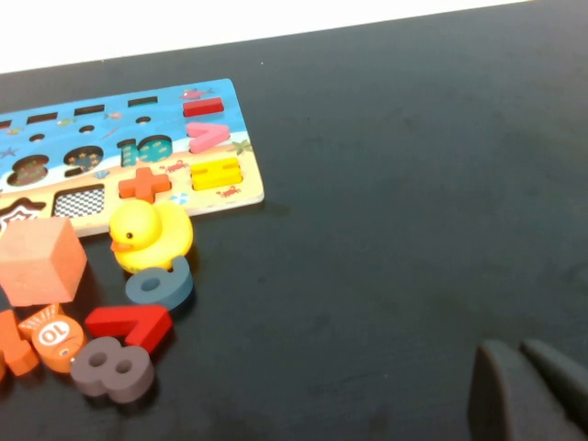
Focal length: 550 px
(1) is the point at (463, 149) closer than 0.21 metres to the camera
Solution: No.
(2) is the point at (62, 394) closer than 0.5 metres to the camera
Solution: Yes.
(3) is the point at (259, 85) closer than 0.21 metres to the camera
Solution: No.
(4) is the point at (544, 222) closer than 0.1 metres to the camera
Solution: No.
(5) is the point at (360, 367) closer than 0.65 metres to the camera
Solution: Yes.
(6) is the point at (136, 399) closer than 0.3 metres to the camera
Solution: Yes.
